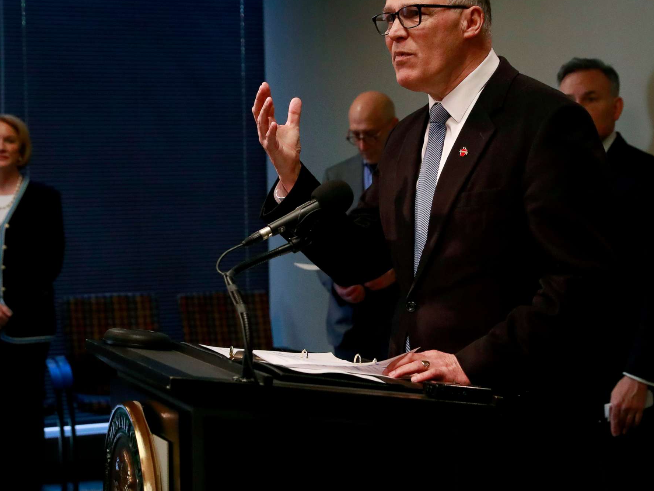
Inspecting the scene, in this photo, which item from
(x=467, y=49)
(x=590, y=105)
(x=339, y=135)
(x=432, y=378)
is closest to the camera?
(x=432, y=378)

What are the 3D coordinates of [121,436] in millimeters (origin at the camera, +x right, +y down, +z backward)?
(-355, 331, -1651)

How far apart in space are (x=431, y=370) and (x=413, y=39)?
2.22ft

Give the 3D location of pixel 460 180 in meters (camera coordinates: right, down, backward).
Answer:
(0.26, -0.13, -1.82)

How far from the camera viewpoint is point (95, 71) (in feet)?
19.7

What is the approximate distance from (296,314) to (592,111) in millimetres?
3153

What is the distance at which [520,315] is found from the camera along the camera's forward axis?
5.40ft

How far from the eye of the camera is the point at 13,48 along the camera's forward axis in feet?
19.1

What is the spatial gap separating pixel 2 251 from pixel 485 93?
3.21m

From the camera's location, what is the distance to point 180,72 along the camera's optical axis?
6189 millimetres

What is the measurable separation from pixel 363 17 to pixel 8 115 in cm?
197

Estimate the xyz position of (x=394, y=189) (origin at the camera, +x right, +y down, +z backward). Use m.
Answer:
(0.14, -0.12, -2.02)

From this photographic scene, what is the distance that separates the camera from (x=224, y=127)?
247 inches

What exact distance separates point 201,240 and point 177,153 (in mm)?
582

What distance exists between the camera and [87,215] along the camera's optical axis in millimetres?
5969

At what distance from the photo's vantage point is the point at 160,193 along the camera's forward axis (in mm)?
6105

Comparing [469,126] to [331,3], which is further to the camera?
[331,3]

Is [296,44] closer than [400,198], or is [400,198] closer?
[400,198]

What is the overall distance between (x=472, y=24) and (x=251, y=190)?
4495 millimetres

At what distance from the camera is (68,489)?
5.54 meters

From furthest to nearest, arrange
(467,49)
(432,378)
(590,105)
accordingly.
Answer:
(590,105) > (467,49) > (432,378)

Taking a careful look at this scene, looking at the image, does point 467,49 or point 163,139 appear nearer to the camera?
point 467,49

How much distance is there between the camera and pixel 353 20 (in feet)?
17.7
